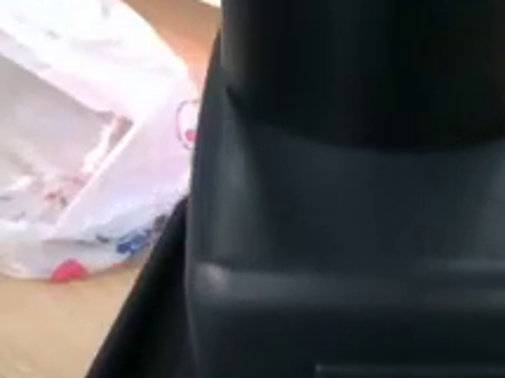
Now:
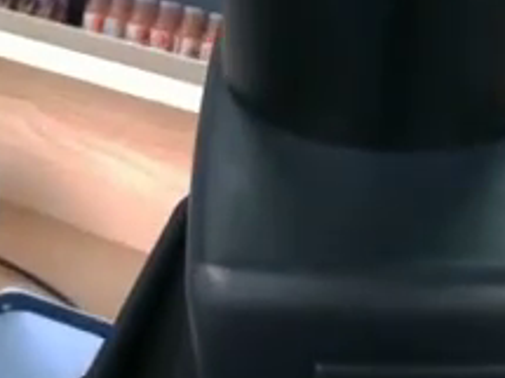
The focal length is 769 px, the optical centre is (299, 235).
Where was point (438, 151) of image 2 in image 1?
on the gripper
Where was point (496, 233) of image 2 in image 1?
on the gripper
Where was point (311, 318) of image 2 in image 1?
on the gripper
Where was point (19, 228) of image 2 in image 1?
hidden
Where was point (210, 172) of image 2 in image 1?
on the gripper
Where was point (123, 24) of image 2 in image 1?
hidden
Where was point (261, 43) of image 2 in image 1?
on the gripper
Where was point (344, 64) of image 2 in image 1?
on the gripper
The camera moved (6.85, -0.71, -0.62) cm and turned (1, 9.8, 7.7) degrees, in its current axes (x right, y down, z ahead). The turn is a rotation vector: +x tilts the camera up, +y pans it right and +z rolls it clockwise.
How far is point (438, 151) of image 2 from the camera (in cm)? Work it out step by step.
Same point in image 1: it moves with the camera, so can't triangulate
Depth ≈ 7.0 cm
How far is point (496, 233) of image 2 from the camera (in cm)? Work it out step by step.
Same point in image 1: it moves with the camera, so can't triangulate
Depth ≈ 6.3 cm
